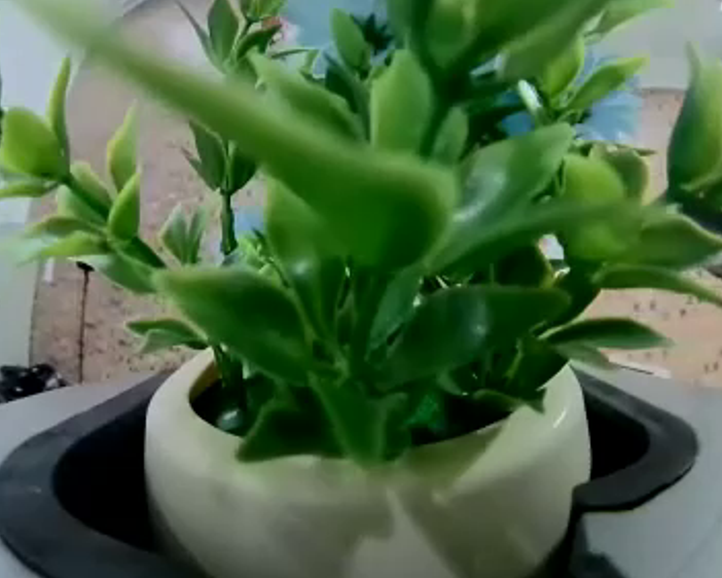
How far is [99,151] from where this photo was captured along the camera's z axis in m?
2.44

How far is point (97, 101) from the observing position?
262.1 centimetres

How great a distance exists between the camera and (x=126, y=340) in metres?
2.09

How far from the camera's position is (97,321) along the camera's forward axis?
221.0 cm

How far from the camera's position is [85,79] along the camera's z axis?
285.3 centimetres

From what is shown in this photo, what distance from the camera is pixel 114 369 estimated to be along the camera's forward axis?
6.927 ft

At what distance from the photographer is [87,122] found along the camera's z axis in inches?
103.33

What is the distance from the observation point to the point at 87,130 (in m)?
2.59

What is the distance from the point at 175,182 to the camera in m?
2.06
